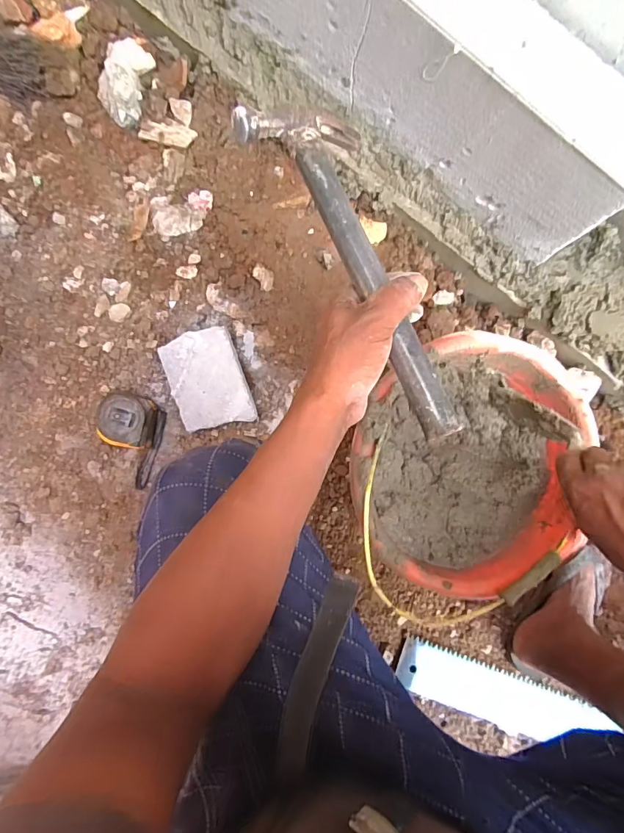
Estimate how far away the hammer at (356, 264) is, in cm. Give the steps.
Edge pixels: (243, 105), (453, 434)
Actual size parallel to the image plane ≈ 30.1 cm
Size in the image = √((453 - 243)² + (434 - 105)²) = 390 px
Focal length ≈ 430 px
Depth = focal length · actual size / size in the image = 430 · 30.1 / 390 = 33.2 cm
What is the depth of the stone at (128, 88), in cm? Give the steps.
Edge pixels: (135, 39), (113, 120)
Actual size parallel to the image plane ≈ 12.8 cm
Size in the image = √((135 - 113)² + (120 - 39)²) = 84 px
Depth = focal length · actual size / size in the image = 430 · 12.8 / 84 = 65.5 cm
